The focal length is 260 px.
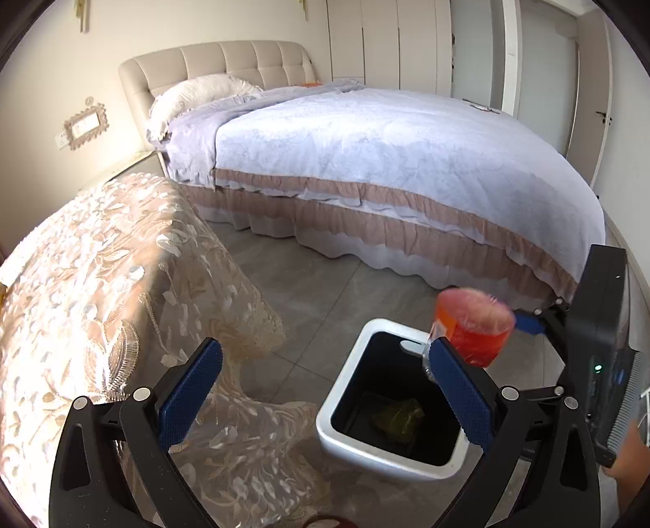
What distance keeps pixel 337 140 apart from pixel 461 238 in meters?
0.423

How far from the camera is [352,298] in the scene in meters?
0.786

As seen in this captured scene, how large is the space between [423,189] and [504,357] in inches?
20.89

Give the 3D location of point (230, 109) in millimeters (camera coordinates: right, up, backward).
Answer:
(-418, 695, -932)

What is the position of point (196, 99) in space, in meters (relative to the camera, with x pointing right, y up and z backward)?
(-0.708, 0.918, -1.064)

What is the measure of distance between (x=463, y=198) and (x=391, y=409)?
0.508m

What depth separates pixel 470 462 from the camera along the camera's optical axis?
0.378 m

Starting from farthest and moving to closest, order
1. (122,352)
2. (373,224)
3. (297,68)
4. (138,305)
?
(297,68) > (373,224) > (138,305) > (122,352)

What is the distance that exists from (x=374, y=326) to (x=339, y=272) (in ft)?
1.642

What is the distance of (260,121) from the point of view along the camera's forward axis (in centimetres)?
75.0

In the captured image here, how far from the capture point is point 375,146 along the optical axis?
0.591 m

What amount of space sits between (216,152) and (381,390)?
3.169 feet

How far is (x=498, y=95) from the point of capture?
2.332m

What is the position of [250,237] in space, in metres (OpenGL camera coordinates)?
(-0.321, 0.117, -1.069)

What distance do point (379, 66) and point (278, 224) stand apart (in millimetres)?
2689

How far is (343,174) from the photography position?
68.1cm

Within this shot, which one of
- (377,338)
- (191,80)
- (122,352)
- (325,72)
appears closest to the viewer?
(122,352)

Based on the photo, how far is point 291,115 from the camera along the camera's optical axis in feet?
2.416

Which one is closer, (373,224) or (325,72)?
(373,224)

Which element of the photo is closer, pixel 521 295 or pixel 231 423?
pixel 231 423

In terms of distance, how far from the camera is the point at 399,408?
0.443 meters

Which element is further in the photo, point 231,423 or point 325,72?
point 325,72

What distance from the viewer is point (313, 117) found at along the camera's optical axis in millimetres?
684
